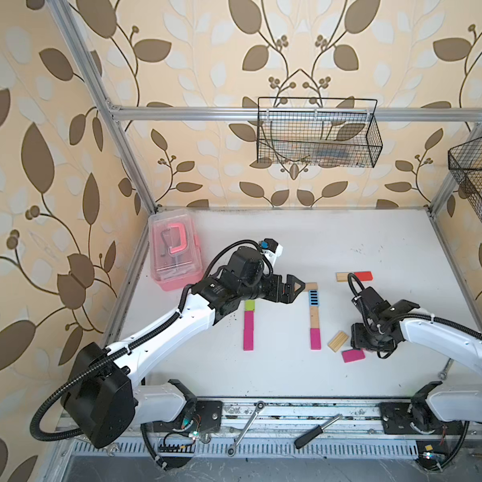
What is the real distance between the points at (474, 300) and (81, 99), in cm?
141.5
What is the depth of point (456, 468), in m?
0.687
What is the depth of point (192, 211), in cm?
123.5
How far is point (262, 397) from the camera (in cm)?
79.5
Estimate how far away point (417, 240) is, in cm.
113.5
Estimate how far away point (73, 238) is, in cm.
80.0
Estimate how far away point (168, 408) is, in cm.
60.2
